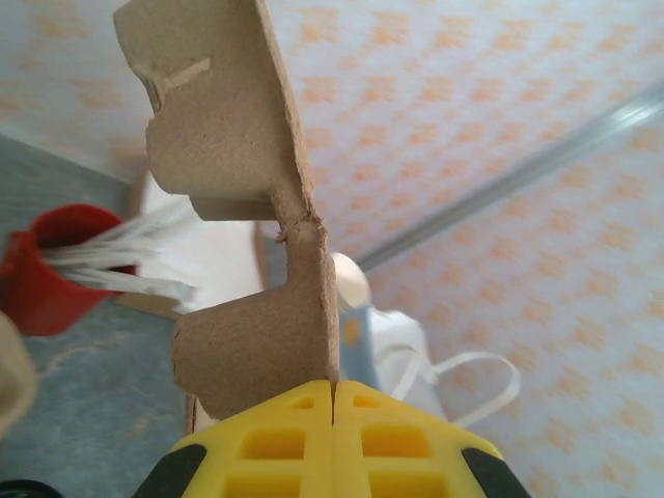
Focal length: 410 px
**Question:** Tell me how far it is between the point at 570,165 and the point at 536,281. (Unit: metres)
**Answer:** 0.247 metres

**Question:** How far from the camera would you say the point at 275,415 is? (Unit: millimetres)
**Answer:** 73 millimetres

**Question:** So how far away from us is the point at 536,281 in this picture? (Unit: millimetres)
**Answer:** 806 millimetres

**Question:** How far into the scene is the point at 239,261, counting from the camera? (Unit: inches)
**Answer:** 25.4 inches

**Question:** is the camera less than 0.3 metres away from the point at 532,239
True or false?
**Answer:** false

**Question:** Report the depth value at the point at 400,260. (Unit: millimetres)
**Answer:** 1010 millimetres

